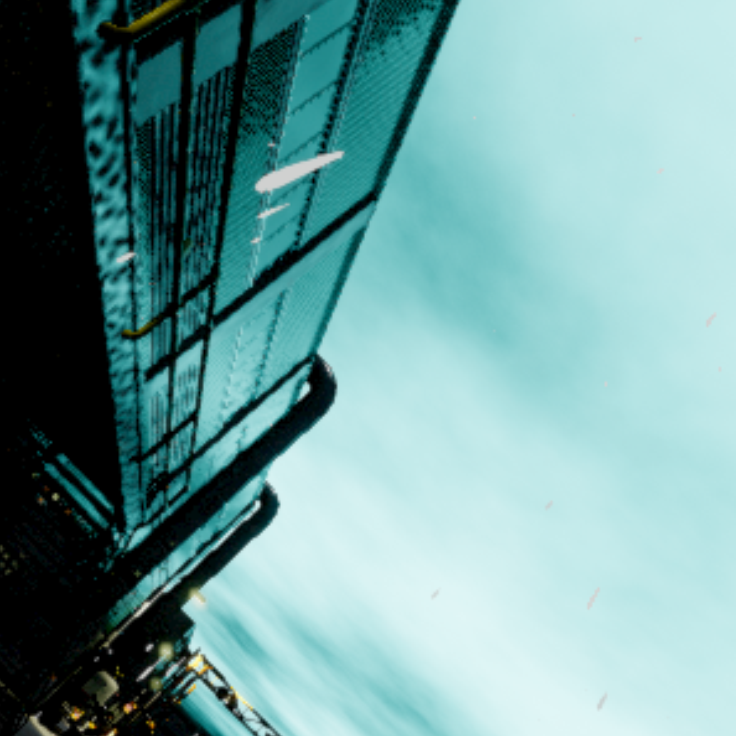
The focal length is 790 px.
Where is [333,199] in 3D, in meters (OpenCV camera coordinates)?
(-0.89, -3.45, 18.22)

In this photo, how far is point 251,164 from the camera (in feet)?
45.5

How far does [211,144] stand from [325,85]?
2.94 meters

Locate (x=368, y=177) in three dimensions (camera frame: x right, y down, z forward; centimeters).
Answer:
(-15, -405, 1903)

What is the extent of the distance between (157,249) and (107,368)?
6552mm

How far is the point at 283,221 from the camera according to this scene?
1717 cm

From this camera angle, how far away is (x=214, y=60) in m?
10.6

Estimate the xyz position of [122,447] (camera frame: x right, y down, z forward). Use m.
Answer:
(-2.85, 0.94, 8.85)

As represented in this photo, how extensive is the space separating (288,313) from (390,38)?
8.22 m

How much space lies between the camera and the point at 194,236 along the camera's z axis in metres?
14.0

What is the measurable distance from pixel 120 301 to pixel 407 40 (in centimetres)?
1082

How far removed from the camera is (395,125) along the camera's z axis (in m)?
18.1

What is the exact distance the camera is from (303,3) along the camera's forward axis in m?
11.4

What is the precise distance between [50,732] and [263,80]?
116 feet

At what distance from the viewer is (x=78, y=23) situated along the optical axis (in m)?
4.11

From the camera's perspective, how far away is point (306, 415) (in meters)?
27.4

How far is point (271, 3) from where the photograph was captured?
1082 centimetres

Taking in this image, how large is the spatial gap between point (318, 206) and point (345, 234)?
221 cm
